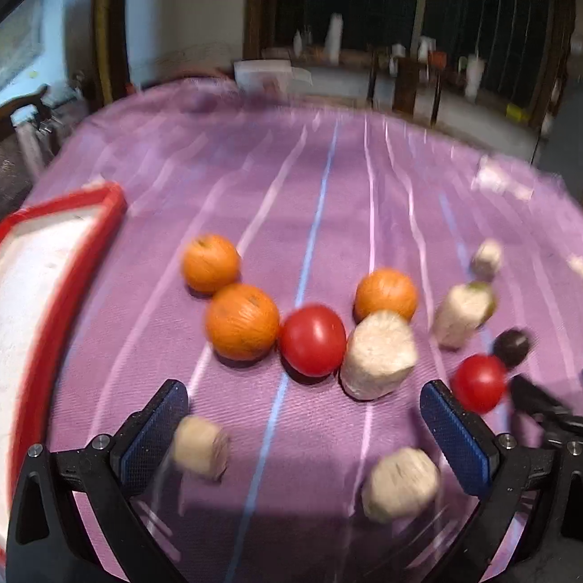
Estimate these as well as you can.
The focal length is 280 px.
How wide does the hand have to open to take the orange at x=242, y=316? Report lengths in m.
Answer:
0.033
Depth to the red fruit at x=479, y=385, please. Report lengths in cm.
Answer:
10.5
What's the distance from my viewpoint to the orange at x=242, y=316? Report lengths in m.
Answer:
0.116
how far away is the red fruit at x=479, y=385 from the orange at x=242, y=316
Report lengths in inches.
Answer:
4.4
